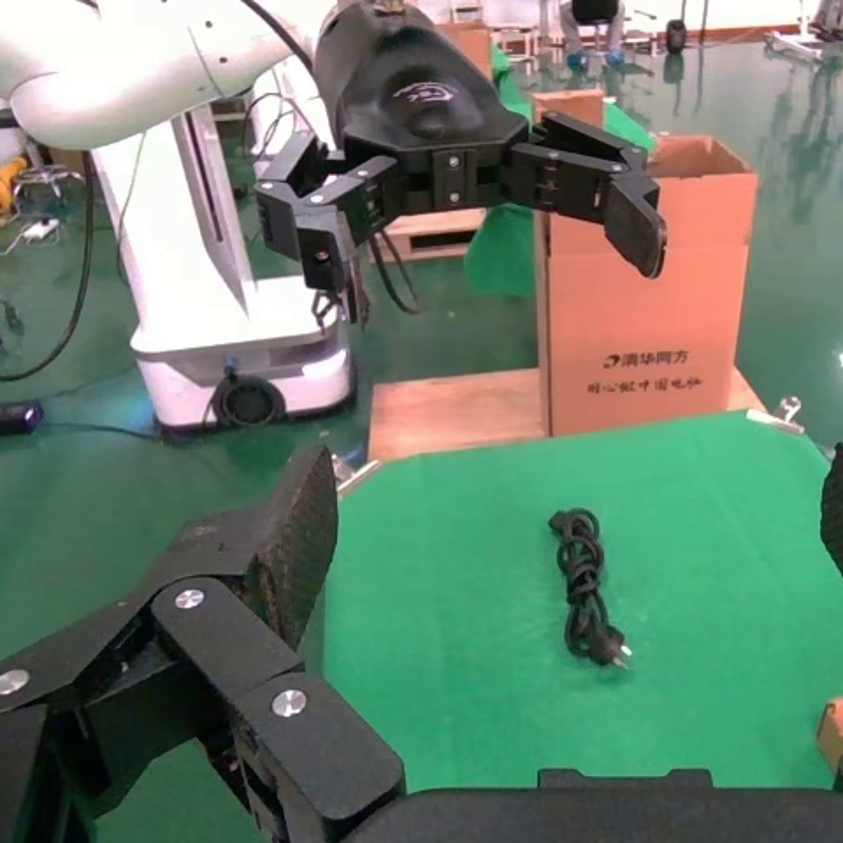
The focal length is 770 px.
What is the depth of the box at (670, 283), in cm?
164.1
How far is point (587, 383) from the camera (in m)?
1.752
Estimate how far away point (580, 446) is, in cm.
98.4
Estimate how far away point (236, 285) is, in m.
2.211
